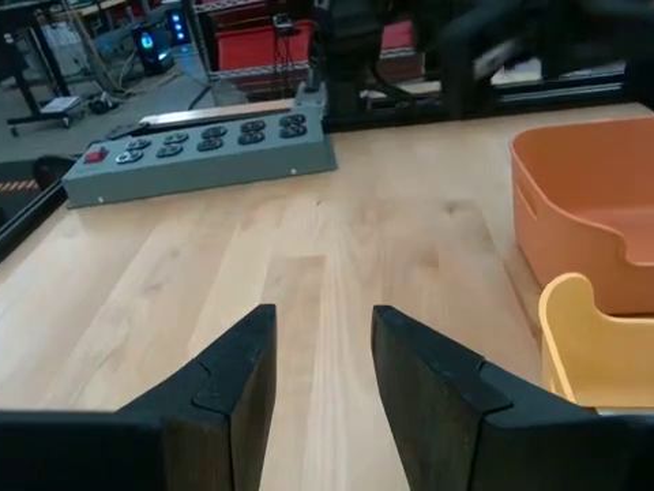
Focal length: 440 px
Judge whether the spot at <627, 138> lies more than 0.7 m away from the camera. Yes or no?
no
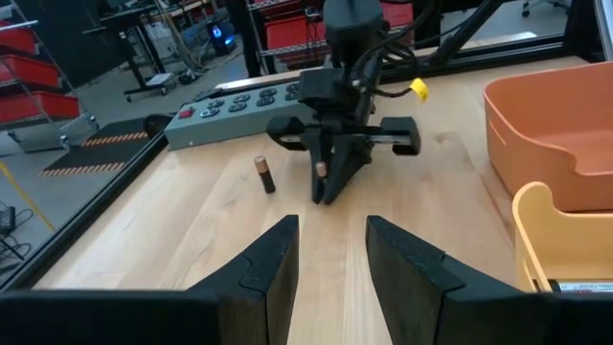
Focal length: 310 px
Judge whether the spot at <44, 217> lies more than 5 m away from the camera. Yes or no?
no
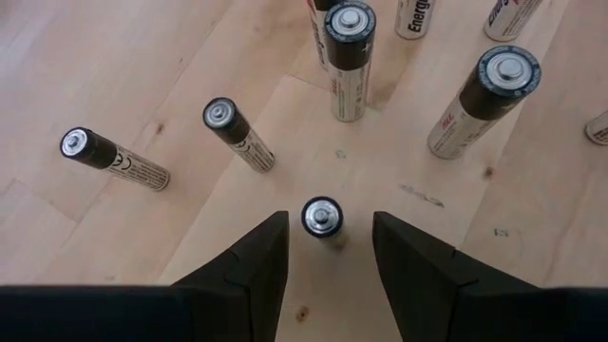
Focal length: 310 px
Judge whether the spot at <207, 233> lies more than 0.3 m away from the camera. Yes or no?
no
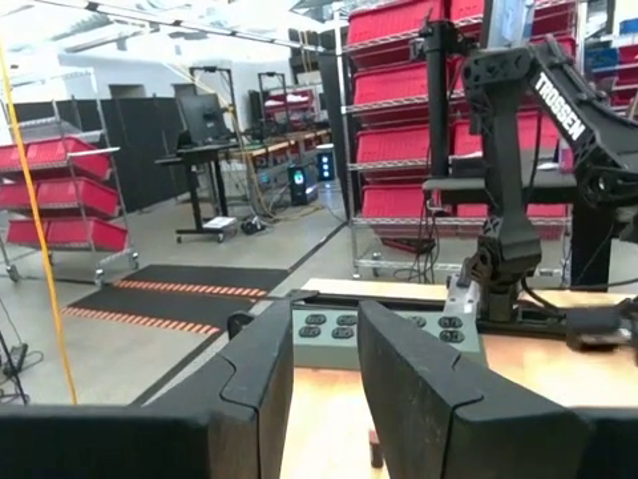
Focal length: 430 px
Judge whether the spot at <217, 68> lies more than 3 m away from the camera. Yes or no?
yes
